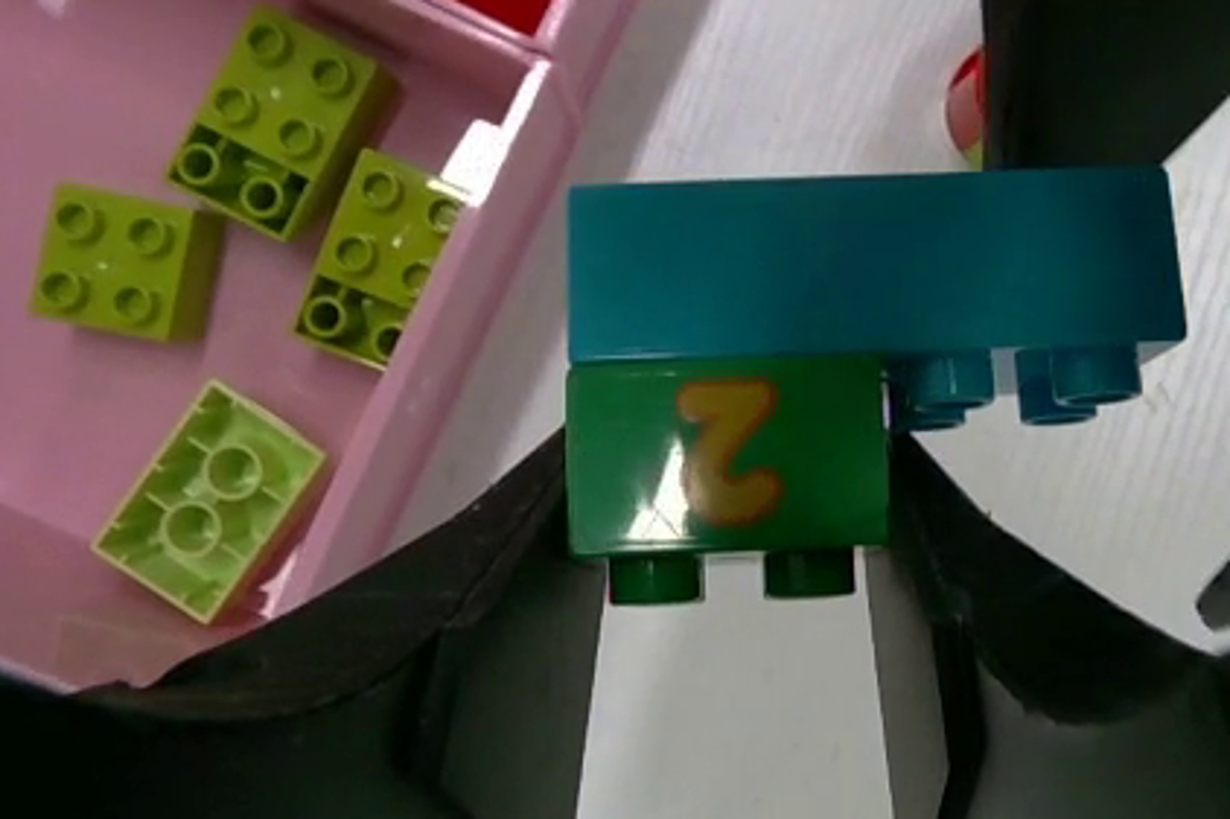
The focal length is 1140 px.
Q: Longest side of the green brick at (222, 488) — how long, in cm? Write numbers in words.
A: five centimetres
